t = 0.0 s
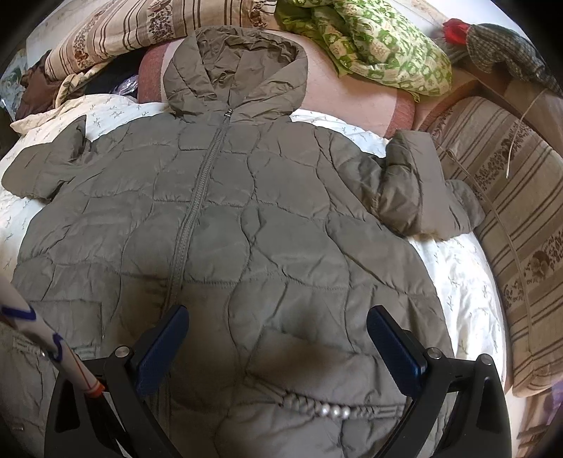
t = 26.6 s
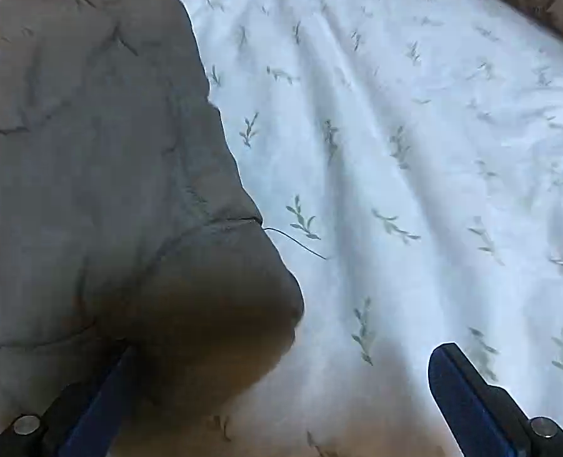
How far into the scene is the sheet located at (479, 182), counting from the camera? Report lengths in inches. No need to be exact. Its depth is about 7 inches.
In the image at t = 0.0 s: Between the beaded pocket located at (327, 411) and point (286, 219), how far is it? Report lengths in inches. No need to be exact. The distance is about 7 inches.
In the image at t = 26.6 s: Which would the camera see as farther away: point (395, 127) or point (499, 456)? The more distant is point (395, 127).
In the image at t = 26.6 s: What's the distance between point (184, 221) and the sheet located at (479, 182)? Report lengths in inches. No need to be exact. About 6 inches apart.
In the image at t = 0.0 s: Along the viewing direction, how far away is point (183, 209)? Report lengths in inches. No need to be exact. Its depth is about 8 inches.
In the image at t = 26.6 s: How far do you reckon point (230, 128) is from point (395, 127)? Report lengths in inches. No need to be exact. I get 4 inches.
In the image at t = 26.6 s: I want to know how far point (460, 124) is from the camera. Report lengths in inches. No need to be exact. I'd say 8 inches.
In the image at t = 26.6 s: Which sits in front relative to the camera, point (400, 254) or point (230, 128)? Point (400, 254), I think.
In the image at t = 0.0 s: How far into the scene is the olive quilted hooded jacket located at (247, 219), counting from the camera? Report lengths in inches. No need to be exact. It's roughly 8 inches from the lens.
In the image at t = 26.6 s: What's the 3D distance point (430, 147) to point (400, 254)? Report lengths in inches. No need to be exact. It comes to 3 inches.
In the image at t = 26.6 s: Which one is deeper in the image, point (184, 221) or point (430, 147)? Point (430, 147), by depth.
